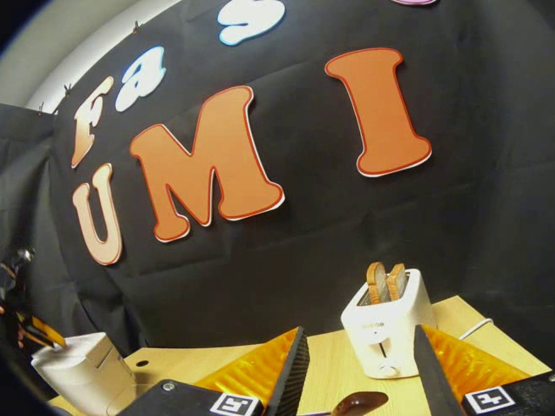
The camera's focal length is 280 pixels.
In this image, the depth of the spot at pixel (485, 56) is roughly 39 centimeters.
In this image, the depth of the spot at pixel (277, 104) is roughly 54 centimeters.
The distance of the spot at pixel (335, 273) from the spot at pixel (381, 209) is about 19 centimeters.
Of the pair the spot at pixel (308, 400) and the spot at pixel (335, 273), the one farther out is the spot at pixel (335, 273).
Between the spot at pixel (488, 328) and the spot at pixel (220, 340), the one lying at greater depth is the spot at pixel (220, 340).
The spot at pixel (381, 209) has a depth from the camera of 52 centimeters.
